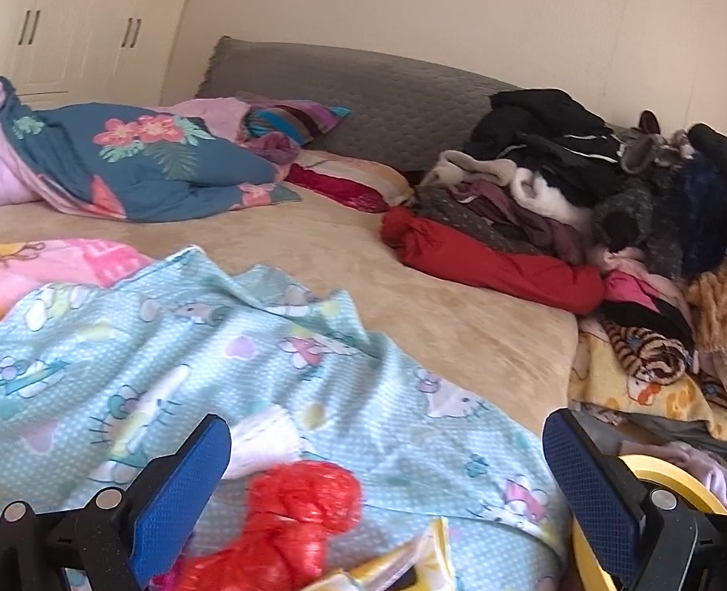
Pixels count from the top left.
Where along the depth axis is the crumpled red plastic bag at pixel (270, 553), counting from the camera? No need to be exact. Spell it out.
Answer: seven inches
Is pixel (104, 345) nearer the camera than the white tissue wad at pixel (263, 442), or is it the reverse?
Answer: the white tissue wad at pixel (263, 442)
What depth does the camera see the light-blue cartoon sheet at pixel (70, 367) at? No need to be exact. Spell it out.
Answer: eleven inches
